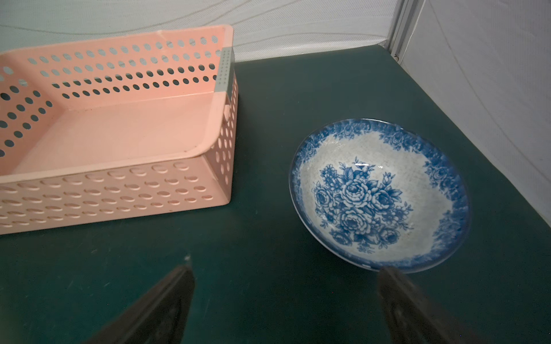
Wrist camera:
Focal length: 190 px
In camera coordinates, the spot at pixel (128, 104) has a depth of 30.8 cm.
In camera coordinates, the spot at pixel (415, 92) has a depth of 30.6 cm.
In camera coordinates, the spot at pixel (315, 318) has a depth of 14.3 cm.
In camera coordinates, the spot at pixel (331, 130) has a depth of 18.5 cm.
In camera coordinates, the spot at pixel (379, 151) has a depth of 19.2 cm.
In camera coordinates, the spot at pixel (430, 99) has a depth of 29.4 cm.
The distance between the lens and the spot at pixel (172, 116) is 28.3 cm.
